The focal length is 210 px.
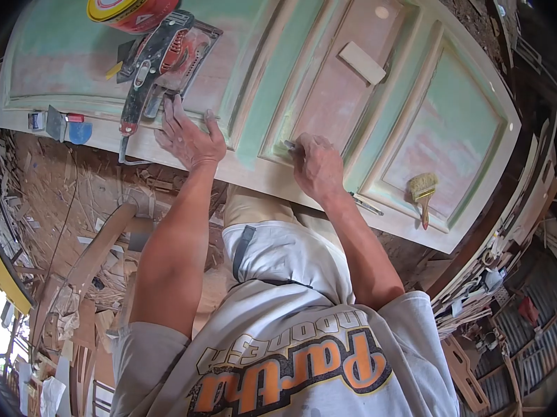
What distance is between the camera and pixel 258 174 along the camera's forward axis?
50.9 centimetres

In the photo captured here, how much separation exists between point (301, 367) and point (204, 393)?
4.14 inches

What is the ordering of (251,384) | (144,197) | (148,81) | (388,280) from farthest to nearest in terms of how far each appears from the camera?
1. (144,197)
2. (388,280)
3. (148,81)
4. (251,384)

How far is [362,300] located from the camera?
14.24 inches

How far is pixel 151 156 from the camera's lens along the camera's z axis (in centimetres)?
45.4

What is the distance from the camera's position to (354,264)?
0.375m

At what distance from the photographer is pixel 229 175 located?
498 millimetres

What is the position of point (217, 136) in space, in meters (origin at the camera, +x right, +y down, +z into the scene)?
(-0.125, -0.149, 0.409)

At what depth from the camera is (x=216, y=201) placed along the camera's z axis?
4.703 ft

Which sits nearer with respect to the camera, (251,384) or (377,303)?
(251,384)

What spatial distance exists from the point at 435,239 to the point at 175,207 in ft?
2.859

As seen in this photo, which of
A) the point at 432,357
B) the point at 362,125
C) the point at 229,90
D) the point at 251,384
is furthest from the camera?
the point at 362,125

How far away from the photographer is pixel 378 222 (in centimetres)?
60.9

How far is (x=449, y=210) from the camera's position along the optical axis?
0.614m

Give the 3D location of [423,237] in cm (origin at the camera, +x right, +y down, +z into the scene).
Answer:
(54.5, 10.4, 66.3)

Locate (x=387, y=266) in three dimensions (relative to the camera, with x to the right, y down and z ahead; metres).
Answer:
(0.195, 0.102, 0.337)

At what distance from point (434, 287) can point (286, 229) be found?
46.38 inches

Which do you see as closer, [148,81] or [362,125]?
[148,81]

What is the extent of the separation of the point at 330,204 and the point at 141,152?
0.459 meters

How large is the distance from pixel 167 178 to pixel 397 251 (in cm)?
202.3

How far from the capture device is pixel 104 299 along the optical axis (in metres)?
2.064

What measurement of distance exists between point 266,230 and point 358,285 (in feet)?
0.881
